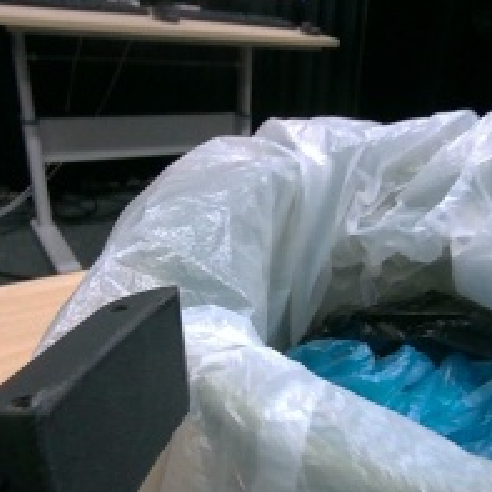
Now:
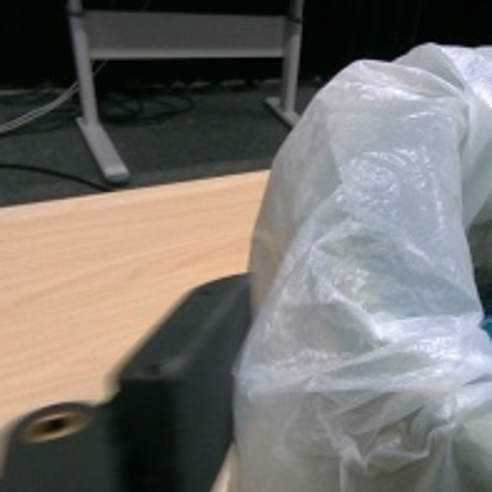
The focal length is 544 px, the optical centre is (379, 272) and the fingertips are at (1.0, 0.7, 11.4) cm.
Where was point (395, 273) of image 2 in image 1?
[179, 279]
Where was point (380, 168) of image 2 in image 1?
[181, 207]
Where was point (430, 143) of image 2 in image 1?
[235, 188]
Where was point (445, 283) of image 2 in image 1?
[222, 286]
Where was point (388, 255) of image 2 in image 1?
[172, 266]
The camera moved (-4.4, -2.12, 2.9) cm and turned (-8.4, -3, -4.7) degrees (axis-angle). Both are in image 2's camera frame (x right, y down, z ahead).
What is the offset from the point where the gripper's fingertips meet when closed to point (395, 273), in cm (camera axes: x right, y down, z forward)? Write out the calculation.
Match in image 1: (179, 279)
Lens distortion: small
Corrected for the turn = (179, 279) rotated by (8.4, 3, 4.7) degrees = (212, 184)
Parallax in x = 212 - 395 = -183 px
Pixels from centre = 212 - 379 = -167 px
Depth = (focal length * move right - pixels from centre * move ahead) / parallax = (544 * (-4.4) - (-167) * 2.9) / (-183) = (-2393.6 - (-484.3)) / (-183) = -1909.3 / (-183) = 10.4 cm
Right of the camera = (x - centre x) * depth / focal length = (395 - 379) * 10.4 / 544 = 0.3 cm
Down from the camera = (y - centre y) * depth / focal length = (273 - 272) * 10.4 / 544 = 0.0 cm
From the fingertips = (right, down, depth) - fingertips = (0.3, 0.0, 10.4) - (1.0, 0.7, 11.4) = (-0.7, -0.7, -1.0) cm
Between the fingers? yes
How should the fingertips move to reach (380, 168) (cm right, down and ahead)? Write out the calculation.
Match in image 1: (181, 207)
Lens distortion: small
Corrected for the turn = (181, 207) rotated by (8.4, 3, 4.7) degrees = (216, 111)
Parallax in x = 216 - 380 = -164 px
Pixels from centre = 216 - 379 = -163 px
Depth = (focal length * move right - pixels from centre * move ahead) / parallax = (544 * (-4.4) - (-163) * 2.9) / (-164) = (-2393.6 - (-472.7)) / (-164) = -1920.9 / (-164) = 11.7 cm
Right of the camera = (x - centre x) * depth / focal length = (380 - 379) * 11.7 / 544 = 0.0 cm
Down from the camera = (y - centre y) * depth / focal length = (168 - 272) * 11.7 / 544 = -2.2 cm
From the fingertips = (right, down, depth) - fingertips = (0.0, -2.2, 11.7) - (1.0, 0.7, 11.4) = (-1.0, -2.9, 0.3) cm
Between the fingers? no
